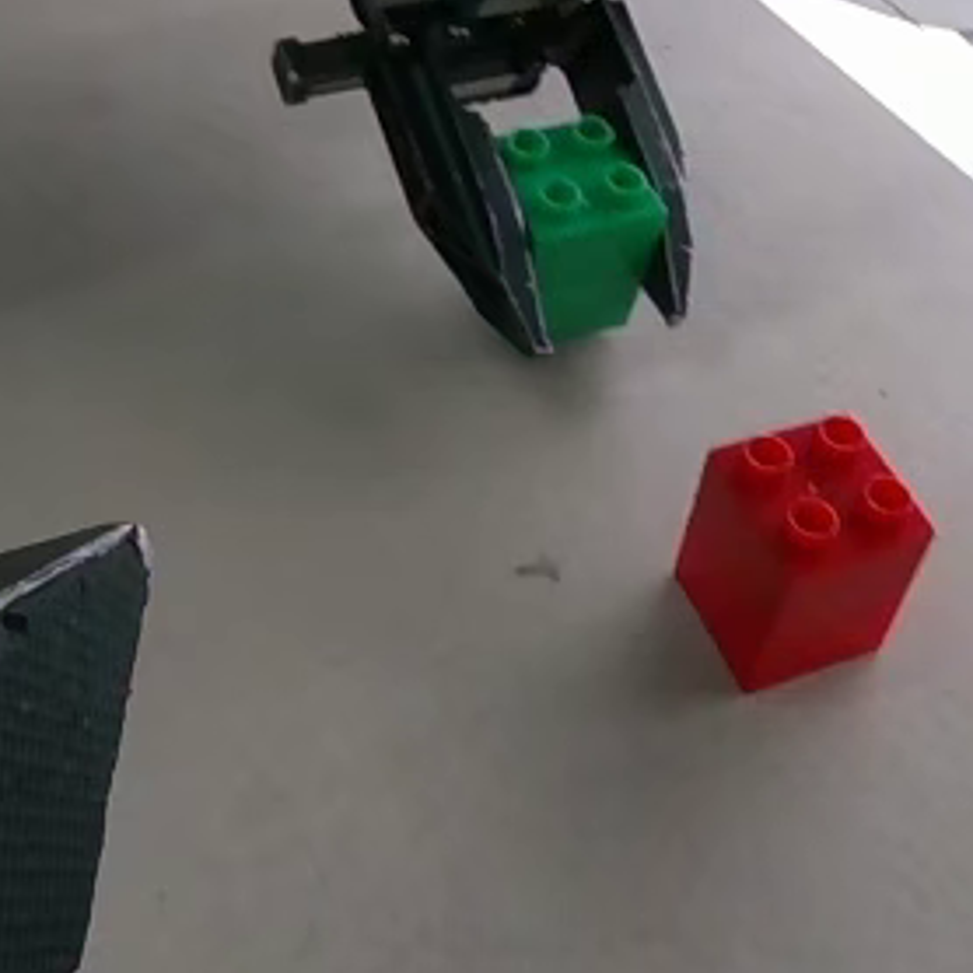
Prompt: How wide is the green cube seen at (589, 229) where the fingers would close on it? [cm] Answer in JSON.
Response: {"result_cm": 2.9}

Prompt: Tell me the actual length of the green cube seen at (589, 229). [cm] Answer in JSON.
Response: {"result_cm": 4.4}

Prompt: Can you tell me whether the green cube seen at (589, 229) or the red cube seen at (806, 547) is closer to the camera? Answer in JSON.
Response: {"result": "red cube"}

